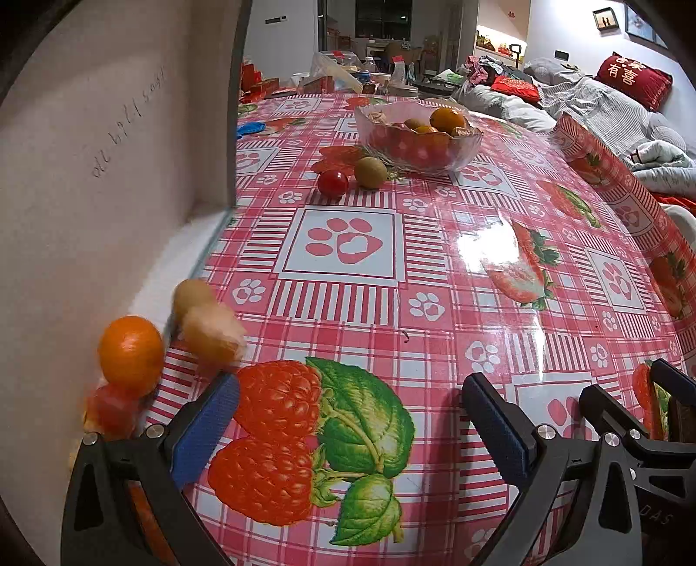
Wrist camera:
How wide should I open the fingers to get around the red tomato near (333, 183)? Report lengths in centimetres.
approx. 2.5 centimetres
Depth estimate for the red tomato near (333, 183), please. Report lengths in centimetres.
approx. 18.5 centimetres
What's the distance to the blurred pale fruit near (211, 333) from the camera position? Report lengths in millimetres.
approx. 100 millimetres
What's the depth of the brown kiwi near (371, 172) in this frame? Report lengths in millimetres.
approx. 192 millimetres
